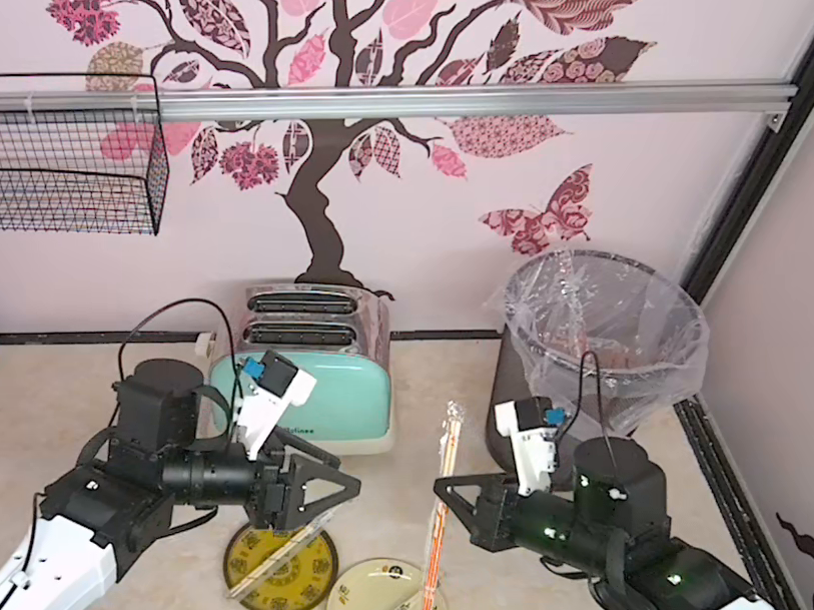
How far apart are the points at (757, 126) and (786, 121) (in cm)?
5.6
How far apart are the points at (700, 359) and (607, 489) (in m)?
0.370
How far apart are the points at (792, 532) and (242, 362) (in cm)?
84.7
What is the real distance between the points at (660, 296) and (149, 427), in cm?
70.0
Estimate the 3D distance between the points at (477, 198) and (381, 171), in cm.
15.3
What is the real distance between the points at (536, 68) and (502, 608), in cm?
69.8
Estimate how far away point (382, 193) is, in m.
1.085
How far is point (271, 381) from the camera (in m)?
0.630
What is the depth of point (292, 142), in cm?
101.5
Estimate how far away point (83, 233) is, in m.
0.897
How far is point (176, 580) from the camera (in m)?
0.960
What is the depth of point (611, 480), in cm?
57.3
